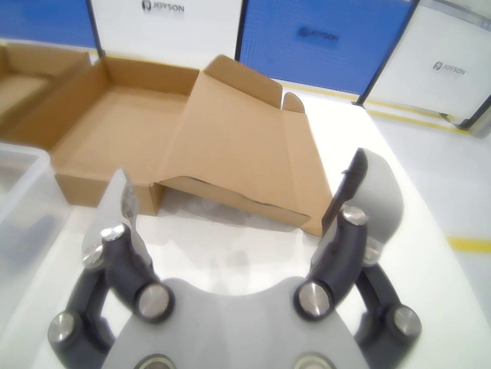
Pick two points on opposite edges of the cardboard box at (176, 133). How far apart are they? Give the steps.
Physical span ≈ 49.0 cm
Endpoints: (27, 115), (317, 151)
Apparent span = sqrt((317 - 27)^2 + (151 - 115)^2) = 292 px
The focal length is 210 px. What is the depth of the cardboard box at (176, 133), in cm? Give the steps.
Depth = focal length * physical span / apparent span = 210 * 49.0 / 292 = 35.2 cm
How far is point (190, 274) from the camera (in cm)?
24.2
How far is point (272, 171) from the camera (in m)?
0.34
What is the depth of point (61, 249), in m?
0.24
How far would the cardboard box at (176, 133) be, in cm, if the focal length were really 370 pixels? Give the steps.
Depth = focal length * physical span / apparent span = 370 * 49.0 / 292 = 62.1 cm
